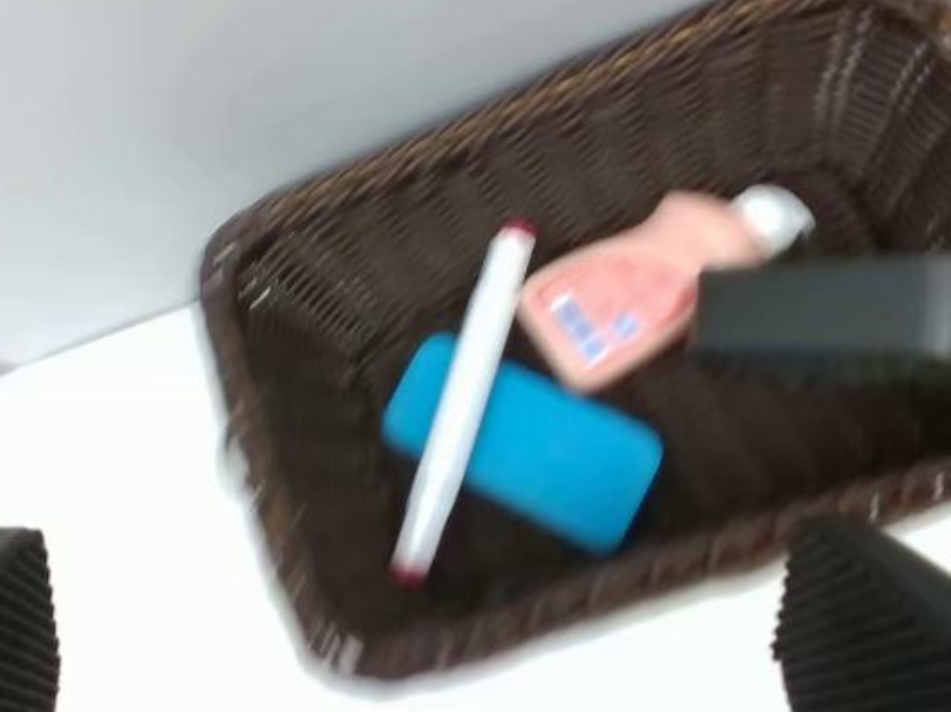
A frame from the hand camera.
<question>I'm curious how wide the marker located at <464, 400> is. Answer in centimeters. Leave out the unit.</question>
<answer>1.9</answer>
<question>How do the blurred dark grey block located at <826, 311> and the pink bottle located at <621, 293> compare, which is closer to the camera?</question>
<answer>blurred dark grey block</answer>
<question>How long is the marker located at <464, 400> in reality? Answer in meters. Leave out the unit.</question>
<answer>0.148</answer>
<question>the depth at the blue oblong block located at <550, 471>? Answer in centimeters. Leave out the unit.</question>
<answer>42.9</answer>
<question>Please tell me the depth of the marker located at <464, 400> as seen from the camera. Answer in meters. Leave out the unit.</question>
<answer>0.424</answer>
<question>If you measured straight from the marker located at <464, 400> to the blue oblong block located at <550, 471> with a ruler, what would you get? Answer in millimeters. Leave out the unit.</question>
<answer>45</answer>
